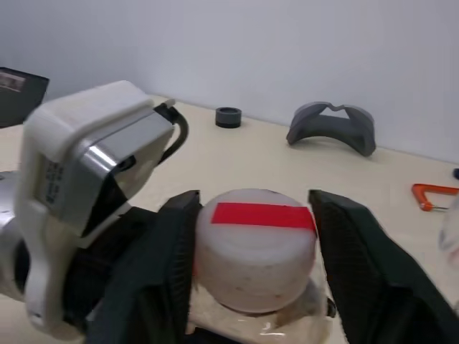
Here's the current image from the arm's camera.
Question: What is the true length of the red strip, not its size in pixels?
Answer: approx. 3.2 cm

